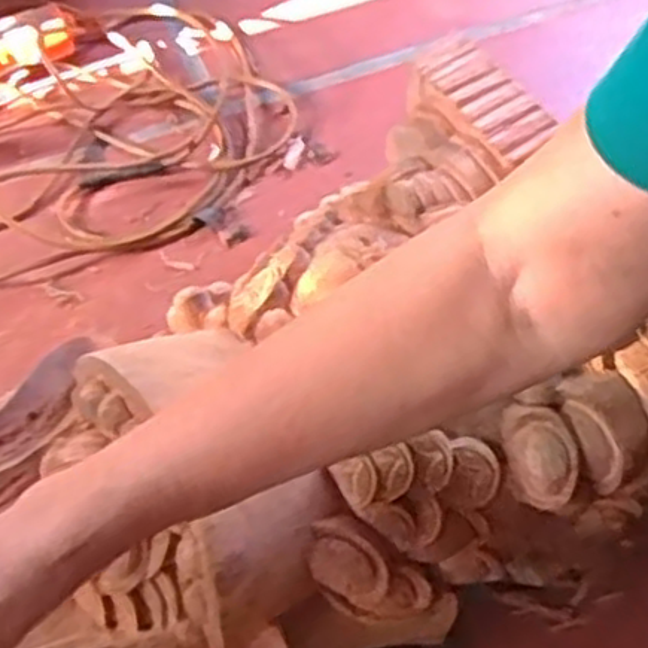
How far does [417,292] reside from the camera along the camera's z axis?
37.0 cm

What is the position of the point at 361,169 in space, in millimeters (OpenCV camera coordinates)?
(33, -139, 844)

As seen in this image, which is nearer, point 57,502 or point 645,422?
point 57,502

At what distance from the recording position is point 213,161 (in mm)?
841

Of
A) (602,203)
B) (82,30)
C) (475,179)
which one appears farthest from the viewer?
(82,30)

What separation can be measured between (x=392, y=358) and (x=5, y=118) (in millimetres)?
670

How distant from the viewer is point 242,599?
0.444m

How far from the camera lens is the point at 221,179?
0.830 meters

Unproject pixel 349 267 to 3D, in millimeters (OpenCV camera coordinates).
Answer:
(14, -31, 510)

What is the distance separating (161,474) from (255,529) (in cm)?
10.2

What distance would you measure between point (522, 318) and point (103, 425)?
23.3 cm

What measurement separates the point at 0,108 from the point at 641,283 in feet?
2.429

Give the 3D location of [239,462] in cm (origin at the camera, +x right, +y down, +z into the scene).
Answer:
(-3.3, 5.5, 36.9)

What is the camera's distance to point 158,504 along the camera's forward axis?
36.4 cm

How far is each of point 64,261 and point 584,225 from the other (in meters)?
0.545

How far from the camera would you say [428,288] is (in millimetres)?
370

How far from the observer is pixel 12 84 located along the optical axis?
91.6 cm

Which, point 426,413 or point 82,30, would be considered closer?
point 426,413

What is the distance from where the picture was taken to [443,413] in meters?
0.385

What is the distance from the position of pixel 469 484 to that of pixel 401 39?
601 mm

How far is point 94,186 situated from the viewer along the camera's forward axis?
2.744 feet

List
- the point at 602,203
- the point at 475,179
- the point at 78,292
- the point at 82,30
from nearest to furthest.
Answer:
1. the point at 602,203
2. the point at 475,179
3. the point at 78,292
4. the point at 82,30

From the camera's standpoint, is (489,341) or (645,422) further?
(645,422)
